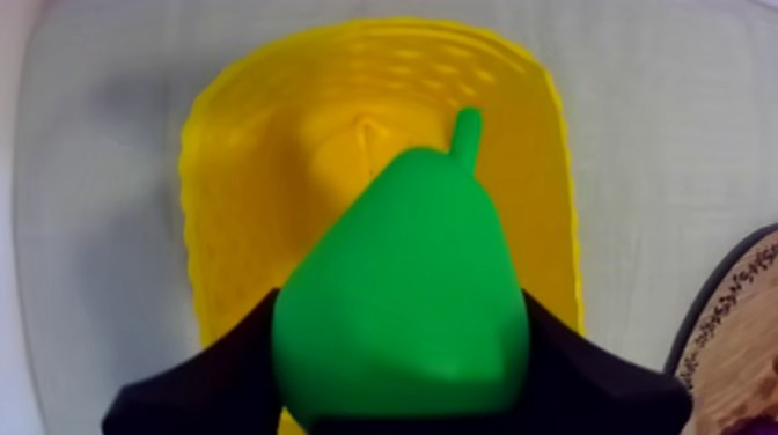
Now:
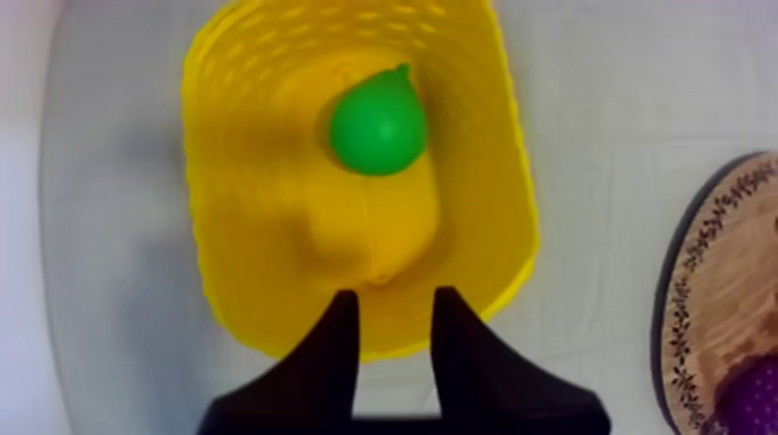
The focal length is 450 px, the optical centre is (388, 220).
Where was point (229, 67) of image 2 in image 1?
[232, 128]
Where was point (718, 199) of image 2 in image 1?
[736, 276]
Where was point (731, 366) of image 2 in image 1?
[723, 429]
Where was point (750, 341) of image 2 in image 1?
[744, 405]
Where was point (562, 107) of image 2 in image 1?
[596, 174]
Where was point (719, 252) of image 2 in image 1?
[729, 326]
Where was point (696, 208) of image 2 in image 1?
[714, 286]
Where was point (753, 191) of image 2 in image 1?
[768, 265]
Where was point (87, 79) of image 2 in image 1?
[61, 100]
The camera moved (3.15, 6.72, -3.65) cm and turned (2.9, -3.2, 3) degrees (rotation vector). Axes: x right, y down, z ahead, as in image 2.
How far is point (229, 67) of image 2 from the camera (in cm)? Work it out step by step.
Same point in image 1: (232, 128)
Lens distortion: too large to triangulate
Depth ≈ 26.9 cm
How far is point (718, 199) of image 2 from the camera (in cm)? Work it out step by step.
Same point in image 1: (736, 276)
Lens distortion: too large to triangulate
Depth ≈ 32.6 cm
